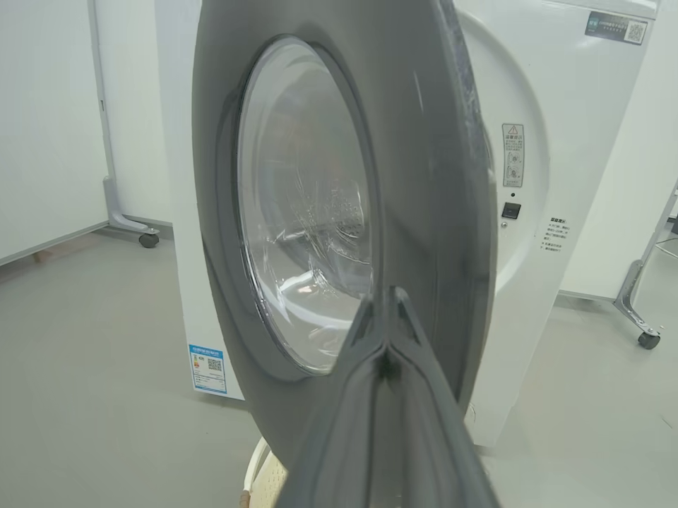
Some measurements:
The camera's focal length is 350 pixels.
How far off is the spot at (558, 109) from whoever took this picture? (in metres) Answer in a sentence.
The camera sees the spot at (558, 109) at a depth of 0.381 metres.
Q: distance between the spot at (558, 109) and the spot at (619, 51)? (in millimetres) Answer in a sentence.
The direct distance between the spot at (558, 109) and the spot at (619, 51) works out to 86 millimetres.
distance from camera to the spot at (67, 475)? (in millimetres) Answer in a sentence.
The camera is separated from the spot at (67, 475) by 576 millimetres.
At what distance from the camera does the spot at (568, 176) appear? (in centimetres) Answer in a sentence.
The range from the camera to the spot at (568, 176) is 40.7 centimetres.
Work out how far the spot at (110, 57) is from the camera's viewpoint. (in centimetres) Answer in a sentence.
From where the picture was taken, the spot at (110, 57) is about 114.5 centimetres away.
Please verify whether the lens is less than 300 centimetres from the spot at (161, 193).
yep
